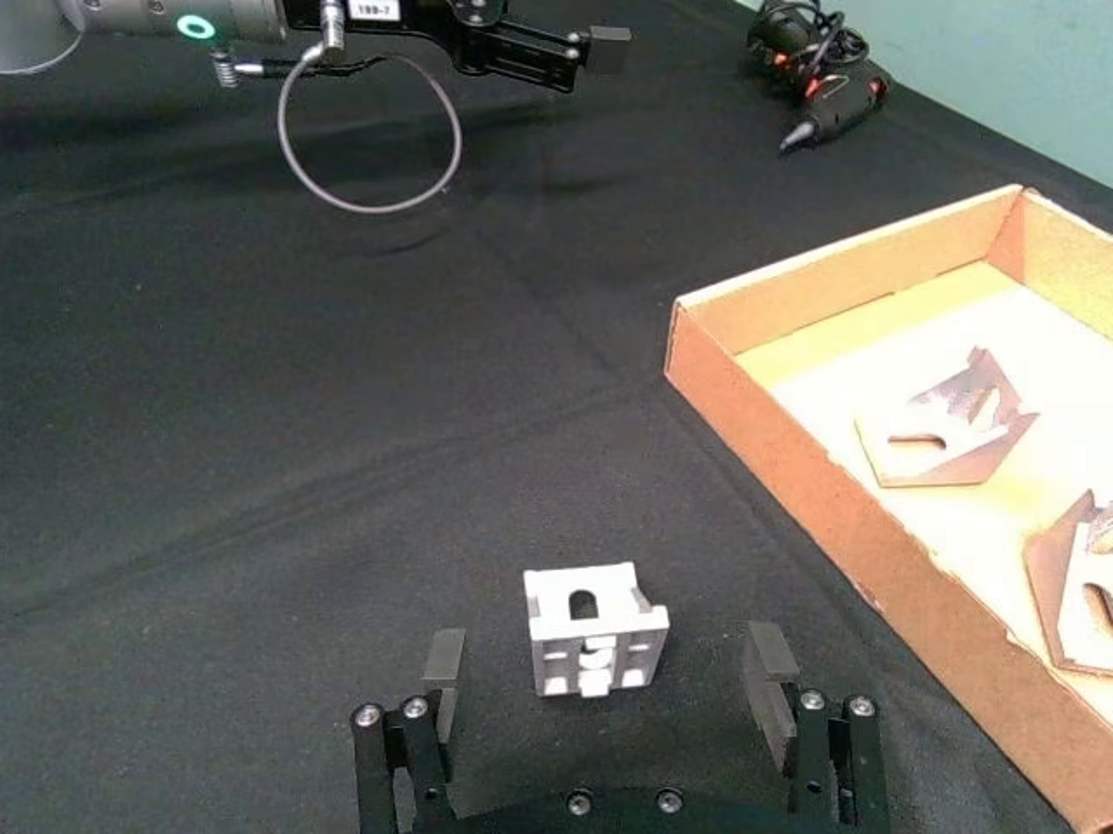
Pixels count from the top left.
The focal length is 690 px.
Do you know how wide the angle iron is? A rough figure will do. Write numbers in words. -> four centimetres
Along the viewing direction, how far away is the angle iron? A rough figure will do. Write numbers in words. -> seventeen centimetres
